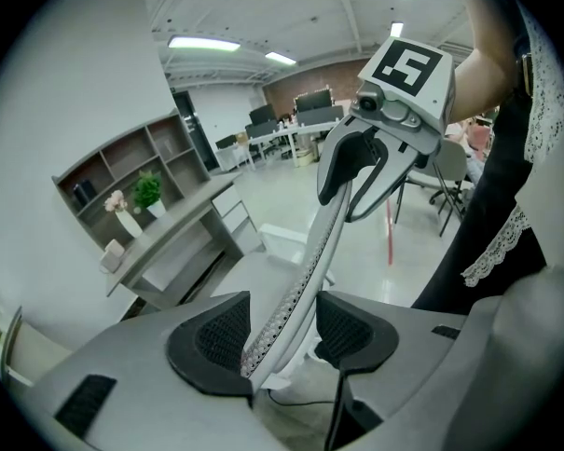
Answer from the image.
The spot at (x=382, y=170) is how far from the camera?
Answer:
11 centimeters.
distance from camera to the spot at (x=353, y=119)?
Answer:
13 centimeters.
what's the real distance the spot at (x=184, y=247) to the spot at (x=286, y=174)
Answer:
215 centimeters.
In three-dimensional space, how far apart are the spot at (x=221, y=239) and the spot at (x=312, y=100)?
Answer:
245 centimeters.
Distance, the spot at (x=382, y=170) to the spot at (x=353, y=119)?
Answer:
8 centimeters.
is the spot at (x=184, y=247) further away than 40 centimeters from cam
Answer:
Yes.
